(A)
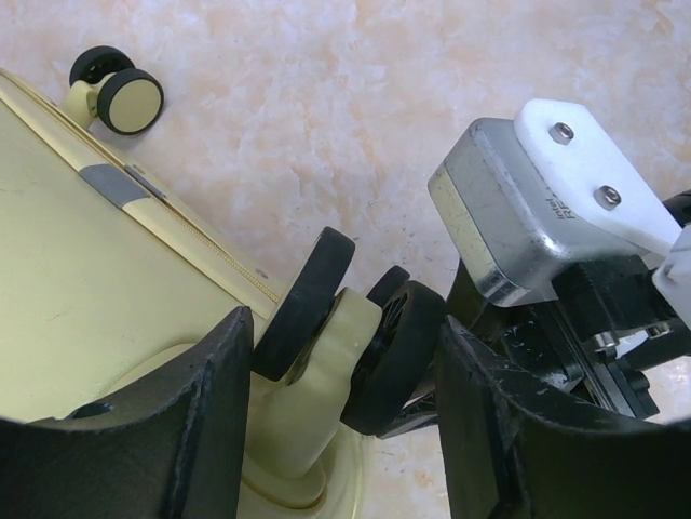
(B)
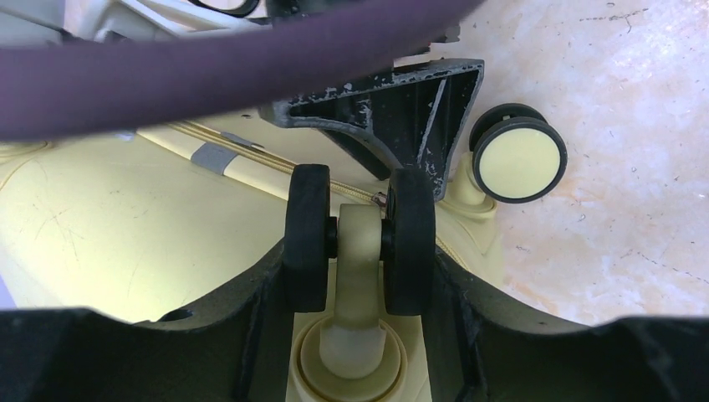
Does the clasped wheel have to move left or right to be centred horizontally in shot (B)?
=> Left
